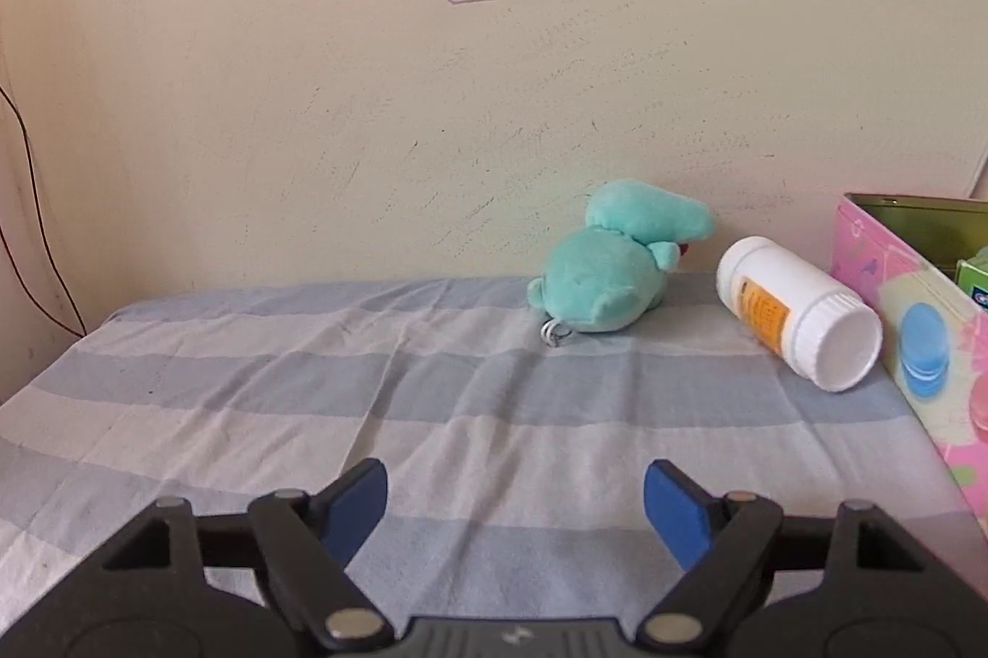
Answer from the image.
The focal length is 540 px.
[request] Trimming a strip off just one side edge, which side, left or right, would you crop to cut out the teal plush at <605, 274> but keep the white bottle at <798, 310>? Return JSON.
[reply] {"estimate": "left"}
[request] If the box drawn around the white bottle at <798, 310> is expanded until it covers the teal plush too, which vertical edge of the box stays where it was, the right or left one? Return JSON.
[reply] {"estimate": "right"}
